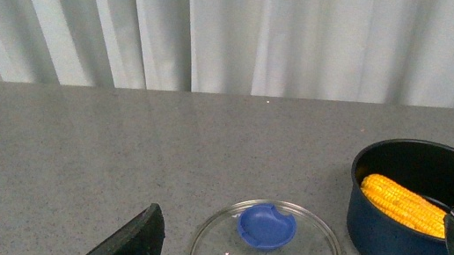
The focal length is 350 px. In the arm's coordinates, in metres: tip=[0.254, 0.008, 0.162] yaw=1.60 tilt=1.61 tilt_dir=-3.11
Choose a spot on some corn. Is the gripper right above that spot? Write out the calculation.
Corn: pixel (397, 201)
Where the gripper would land: below the picture
Offset right in the picture: about 0.138 m
Offset up in the picture: about 0.235 m
Picture right, in the arm's axes = (cos(yaw), sin(yaw)) = (cos(1.60), sin(1.60)) = (-0.029, 1.000)
Picture up, in the arm's axes = (-sin(yaw), cos(yaw)) = (-1.000, -0.029)
Move = offset right * picture right + offset up * picture up = 0.138 * (-0.029, 1.000) + 0.235 * (-1.000, -0.029) = (-0.239, 0.131) m
Goal = tip + move = (0.254, 0.008) + (-0.239, 0.131) = (0.015, 0.139) m
Distance to move = sqrt((-0.239)^2 + 0.131^2) = 0.273 m
Lined up (within 0.02 m)? 0.273 >= 0.02, so no
